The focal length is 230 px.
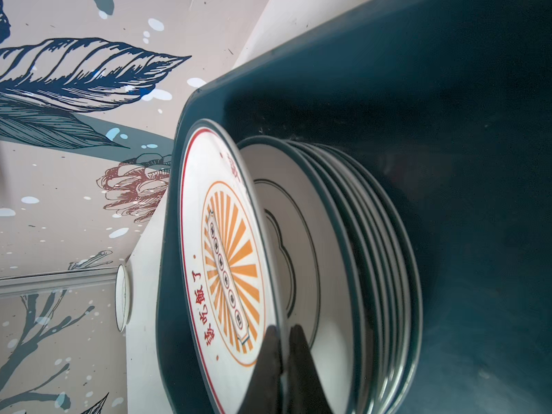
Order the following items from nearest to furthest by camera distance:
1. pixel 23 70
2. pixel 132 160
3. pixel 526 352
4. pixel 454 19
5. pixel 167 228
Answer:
pixel 454 19
pixel 526 352
pixel 167 228
pixel 23 70
pixel 132 160

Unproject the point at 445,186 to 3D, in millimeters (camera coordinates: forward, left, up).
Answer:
(114, -86, 10)

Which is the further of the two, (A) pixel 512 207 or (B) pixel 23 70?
(B) pixel 23 70

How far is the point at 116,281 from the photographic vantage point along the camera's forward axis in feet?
2.52

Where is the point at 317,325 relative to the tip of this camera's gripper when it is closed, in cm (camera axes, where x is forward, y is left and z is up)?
(1.1, -1.6, -0.1)

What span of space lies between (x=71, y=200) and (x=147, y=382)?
0.39 metres

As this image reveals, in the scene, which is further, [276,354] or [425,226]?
[425,226]

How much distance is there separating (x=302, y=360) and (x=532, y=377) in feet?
0.32

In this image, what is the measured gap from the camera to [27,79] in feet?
0.91

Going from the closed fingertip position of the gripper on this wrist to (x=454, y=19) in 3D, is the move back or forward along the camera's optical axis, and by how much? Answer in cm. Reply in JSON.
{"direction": "back", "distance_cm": 2.8}

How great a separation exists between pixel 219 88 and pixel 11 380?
35.44 inches

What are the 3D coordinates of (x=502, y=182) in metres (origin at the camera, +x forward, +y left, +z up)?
(0.098, -0.100, 0.010)

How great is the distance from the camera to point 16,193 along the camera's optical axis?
42.3cm

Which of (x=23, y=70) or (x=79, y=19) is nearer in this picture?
(x=79, y=19)

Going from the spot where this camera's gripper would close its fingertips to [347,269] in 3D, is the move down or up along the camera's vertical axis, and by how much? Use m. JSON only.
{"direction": "up", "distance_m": 0.025}

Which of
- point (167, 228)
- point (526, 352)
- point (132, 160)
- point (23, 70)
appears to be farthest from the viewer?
point (132, 160)

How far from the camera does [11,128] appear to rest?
32.3 centimetres

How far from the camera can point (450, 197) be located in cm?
11.3

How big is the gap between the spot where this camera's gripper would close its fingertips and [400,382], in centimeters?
5.7

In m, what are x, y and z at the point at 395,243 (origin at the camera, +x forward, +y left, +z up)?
(0.106, -0.056, -0.016)

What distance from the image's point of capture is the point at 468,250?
4.20 inches

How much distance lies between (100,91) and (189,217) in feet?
0.77

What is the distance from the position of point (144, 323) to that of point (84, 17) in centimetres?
55.0

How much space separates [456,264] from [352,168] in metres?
0.07

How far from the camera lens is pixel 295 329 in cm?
8.9

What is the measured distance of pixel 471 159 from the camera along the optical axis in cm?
10.6

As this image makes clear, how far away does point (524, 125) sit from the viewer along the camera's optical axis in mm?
92
